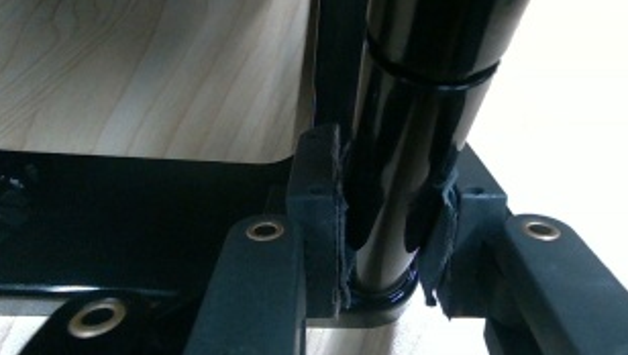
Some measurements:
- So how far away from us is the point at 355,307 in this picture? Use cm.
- Its depth is about 10.0 cm.
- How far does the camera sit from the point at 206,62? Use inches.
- Estimated at 6.2 in.
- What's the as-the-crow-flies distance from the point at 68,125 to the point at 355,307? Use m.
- It's about 0.105 m.
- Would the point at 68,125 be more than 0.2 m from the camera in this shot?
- No
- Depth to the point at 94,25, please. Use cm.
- The depth is 16.8 cm.
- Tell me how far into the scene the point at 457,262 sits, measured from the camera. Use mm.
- About 81 mm from the camera.
